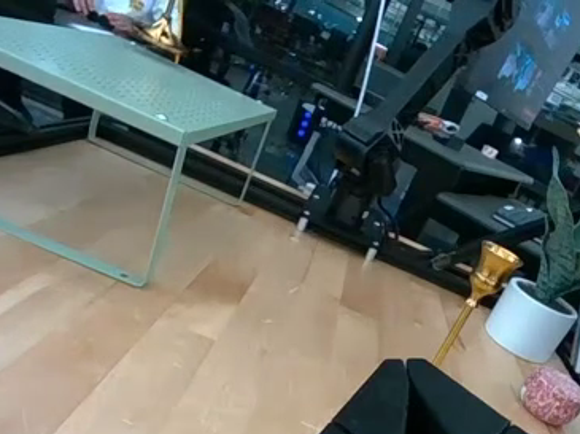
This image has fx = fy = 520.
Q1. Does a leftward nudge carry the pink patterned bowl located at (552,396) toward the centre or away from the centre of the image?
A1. Toward the centre.

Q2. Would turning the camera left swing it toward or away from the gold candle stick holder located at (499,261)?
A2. Away from.

